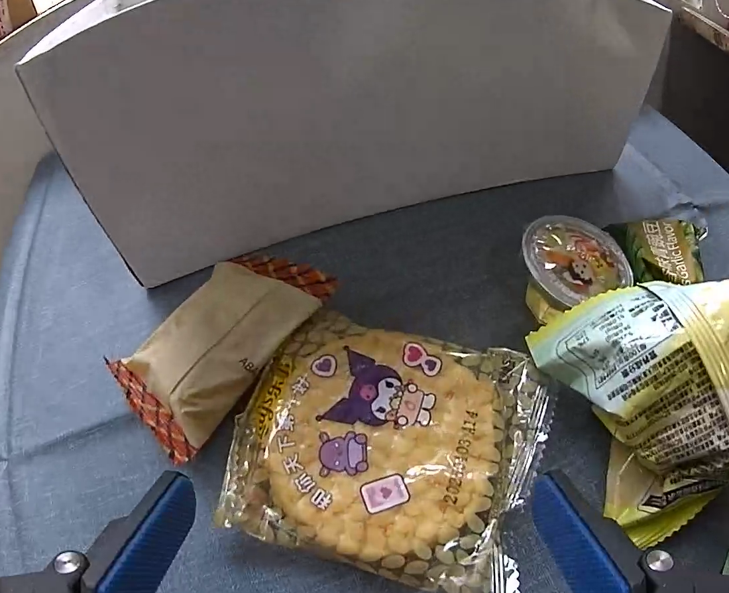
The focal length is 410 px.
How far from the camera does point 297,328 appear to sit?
142 mm

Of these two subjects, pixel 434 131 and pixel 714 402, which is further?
pixel 434 131

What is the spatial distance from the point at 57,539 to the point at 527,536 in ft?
0.579

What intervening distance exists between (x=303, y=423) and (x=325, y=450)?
0.011 m

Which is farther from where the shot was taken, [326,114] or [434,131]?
[434,131]

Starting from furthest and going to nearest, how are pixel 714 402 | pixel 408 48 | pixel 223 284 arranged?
1. pixel 223 284
2. pixel 408 48
3. pixel 714 402

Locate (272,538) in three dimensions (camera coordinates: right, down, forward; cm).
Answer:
(-2.8, 7.0, 10.2)

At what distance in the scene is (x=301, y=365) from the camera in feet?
0.423

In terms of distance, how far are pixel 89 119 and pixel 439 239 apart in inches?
5.94

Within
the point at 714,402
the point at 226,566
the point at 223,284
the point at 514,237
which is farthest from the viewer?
the point at 514,237

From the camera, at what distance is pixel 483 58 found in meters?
0.139

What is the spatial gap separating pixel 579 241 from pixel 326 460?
0.401 ft

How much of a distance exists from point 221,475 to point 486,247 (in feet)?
0.477

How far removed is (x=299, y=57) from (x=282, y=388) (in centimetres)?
11.0

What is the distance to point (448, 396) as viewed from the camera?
0.396 feet

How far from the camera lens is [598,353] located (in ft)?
0.342

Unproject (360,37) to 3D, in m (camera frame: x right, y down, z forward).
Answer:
(-0.001, -0.090, 0.120)

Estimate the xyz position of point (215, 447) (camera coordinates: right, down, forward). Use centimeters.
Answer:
(-5.3, 5.1, 12.9)

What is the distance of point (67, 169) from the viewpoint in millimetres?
112

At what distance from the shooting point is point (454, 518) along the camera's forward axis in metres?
0.099

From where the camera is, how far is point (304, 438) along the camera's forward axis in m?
0.113

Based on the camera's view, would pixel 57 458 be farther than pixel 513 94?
No

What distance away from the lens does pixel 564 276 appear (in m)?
0.133
